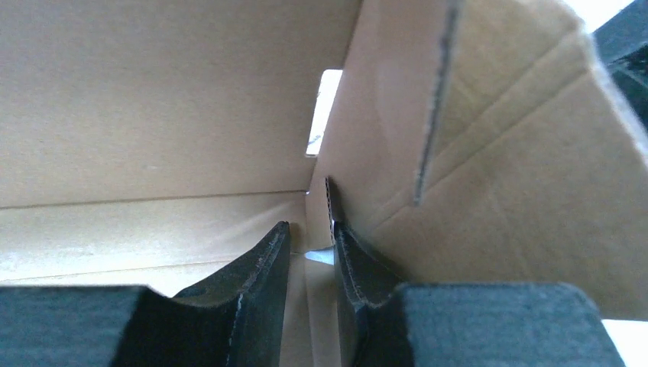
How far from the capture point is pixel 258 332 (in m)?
0.078

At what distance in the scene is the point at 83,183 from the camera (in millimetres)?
134

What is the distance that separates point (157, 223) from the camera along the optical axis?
0.501 ft

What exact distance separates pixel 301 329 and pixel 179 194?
0.083 metres

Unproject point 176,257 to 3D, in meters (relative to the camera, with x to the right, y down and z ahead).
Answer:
(-0.069, 0.032, 0.151)

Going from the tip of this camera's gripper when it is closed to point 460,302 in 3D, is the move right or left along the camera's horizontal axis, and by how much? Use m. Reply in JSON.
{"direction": "right", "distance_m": 0.021}

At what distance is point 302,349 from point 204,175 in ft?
0.281

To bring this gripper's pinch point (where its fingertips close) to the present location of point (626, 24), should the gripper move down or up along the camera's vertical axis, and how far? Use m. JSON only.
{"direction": "up", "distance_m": 0.055}

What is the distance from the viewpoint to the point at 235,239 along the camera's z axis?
0.156 m

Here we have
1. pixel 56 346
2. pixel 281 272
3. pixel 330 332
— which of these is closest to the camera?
pixel 56 346

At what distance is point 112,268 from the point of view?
147 mm

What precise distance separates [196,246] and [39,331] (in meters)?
0.127

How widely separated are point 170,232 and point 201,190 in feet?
0.080

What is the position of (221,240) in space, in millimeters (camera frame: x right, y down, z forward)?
(-50, 25, 155)

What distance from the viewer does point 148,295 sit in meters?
0.037

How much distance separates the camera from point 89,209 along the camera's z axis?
15.0 centimetres

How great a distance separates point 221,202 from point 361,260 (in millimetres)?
88

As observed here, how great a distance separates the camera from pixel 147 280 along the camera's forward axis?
0.483 feet

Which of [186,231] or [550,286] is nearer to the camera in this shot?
[550,286]

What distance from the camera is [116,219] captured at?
0.151 m

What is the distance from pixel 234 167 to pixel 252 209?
0.030 metres

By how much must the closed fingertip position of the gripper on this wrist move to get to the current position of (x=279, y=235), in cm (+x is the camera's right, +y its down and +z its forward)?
(-1.1, -0.1, -2.5)

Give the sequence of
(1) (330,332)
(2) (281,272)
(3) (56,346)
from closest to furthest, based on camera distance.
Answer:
(3) (56,346) < (2) (281,272) < (1) (330,332)

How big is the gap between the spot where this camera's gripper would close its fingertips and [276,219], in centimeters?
2.1

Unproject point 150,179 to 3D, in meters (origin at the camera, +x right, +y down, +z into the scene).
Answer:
(-0.074, -0.003, 0.138)

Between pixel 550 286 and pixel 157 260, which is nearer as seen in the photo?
pixel 550 286
